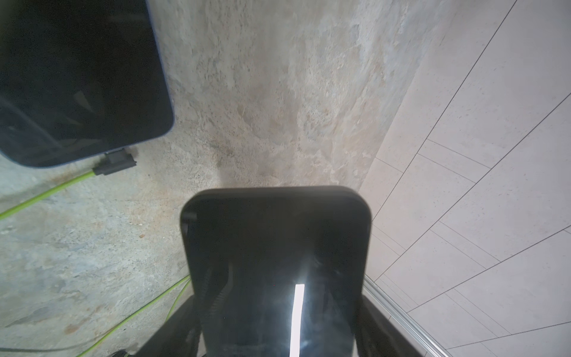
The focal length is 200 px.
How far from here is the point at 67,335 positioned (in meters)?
0.158

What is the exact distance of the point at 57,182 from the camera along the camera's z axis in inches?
4.02

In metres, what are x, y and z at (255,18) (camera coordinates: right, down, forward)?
(-0.014, -0.096, 0.122)

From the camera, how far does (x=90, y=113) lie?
0.093 meters

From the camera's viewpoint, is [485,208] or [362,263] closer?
[362,263]

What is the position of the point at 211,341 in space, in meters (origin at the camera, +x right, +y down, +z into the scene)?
(-0.032, 0.069, 0.096)

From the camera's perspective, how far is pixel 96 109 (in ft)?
0.306

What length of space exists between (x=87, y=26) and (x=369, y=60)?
0.820 ft

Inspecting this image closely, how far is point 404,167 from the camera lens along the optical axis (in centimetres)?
48.9

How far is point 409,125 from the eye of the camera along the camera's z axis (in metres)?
0.442

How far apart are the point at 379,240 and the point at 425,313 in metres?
0.249

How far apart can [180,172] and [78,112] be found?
0.064 meters

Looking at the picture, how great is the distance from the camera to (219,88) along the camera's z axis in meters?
0.131

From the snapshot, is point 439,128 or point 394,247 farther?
point 394,247

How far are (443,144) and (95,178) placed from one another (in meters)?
0.548

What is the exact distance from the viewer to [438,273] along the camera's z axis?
0.534 meters

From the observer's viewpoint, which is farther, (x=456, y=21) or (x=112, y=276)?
(x=456, y=21)

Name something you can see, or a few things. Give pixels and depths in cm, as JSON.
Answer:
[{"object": "plug", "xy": [115, 161], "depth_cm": 11.2}]
